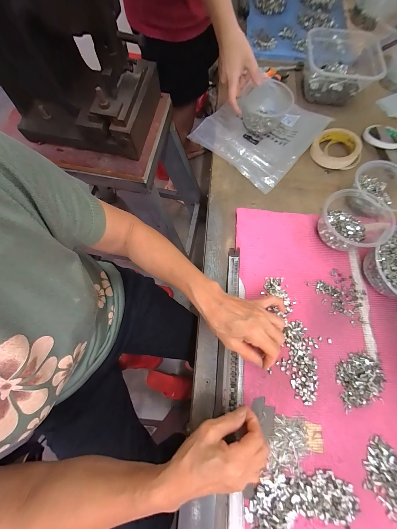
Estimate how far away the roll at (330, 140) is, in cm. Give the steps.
Edges: (310, 149), (362, 149)
True size ~ 11.9 cm
Size in the image = 362 - 310 = 52 px
Focal length ~ 200 px
Distance from the camera = focal length * true size / size in the image = 200 * 11.9 / 52 = 45.8 cm
